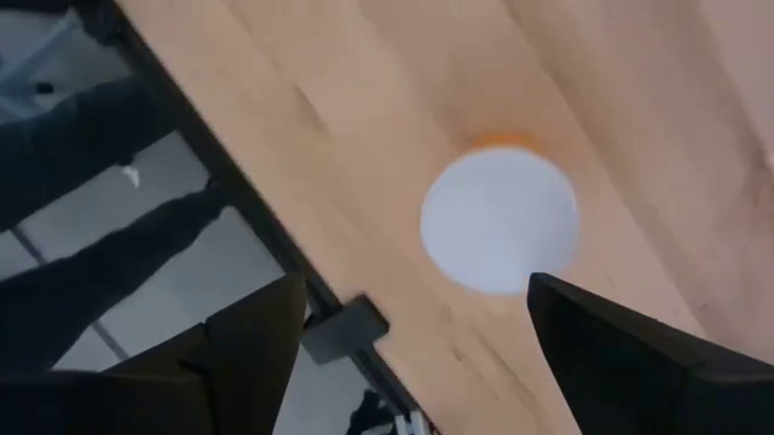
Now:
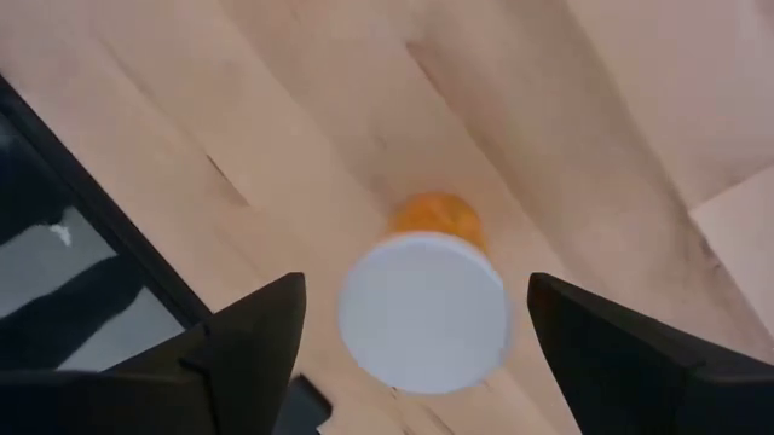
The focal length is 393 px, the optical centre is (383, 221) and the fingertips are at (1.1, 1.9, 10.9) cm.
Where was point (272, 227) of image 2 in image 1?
[352, 159]
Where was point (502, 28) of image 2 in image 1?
out of view
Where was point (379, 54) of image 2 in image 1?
out of view
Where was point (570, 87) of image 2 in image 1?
[657, 24]
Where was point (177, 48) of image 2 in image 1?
out of view
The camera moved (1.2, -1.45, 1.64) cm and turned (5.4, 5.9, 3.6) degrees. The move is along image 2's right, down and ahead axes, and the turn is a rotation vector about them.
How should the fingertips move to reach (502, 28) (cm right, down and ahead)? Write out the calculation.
Match in image 1: out of view, so can't triangulate
Estimated depth: about 13.5 cm
Right of the camera = (x - centre x) * depth / focal length = (502 - 383) * 13.5 / 393 = 4.1 cm
Down from the camera = (y - centre y) * depth / focal length = (28 - 221) * 13.5 / 393 = -6.6 cm
Offset = (right, down, depth) - fingertips = (4.1, -6.6, 13.5) - (1.1, 1.9, 10.9) = (3.0, -8.5, 2.6) cm
Between the fingers? no
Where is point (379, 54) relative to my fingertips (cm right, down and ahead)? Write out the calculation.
Match in image 1: out of view, so can't triangulate
Estimated depth: about 14.5 cm
Right of the camera = (x - centre x) * depth / focal length = (379 - 383) * 14.5 / 393 = -0.1 cm
Down from the camera = (y - centre y) * depth / focal length = (54 - 221) * 14.5 / 393 = -6.2 cm
Offset = (right, down, depth) - fingertips = (-0.1, -6.2, 14.5) - (1.1, 1.9, 10.9) = (-1.2, -8.1, 3.6) cm
Between the fingers? no
